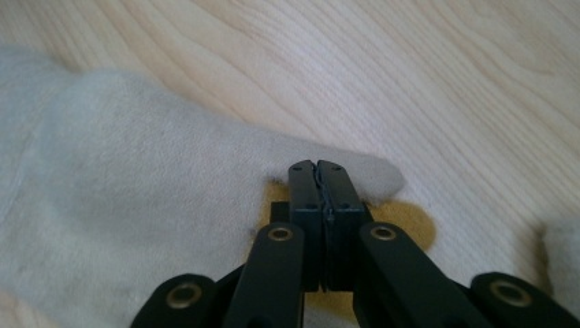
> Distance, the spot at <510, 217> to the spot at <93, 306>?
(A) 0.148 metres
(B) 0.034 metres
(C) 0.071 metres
(A)
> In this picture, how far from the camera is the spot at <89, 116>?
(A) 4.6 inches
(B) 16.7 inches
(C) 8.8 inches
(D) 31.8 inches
(A)
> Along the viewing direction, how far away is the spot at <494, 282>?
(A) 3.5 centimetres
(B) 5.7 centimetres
(B)
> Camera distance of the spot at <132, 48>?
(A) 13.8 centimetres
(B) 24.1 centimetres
(A)
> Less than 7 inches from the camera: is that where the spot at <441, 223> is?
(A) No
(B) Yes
(B)
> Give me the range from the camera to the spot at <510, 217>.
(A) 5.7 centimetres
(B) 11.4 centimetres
(B)
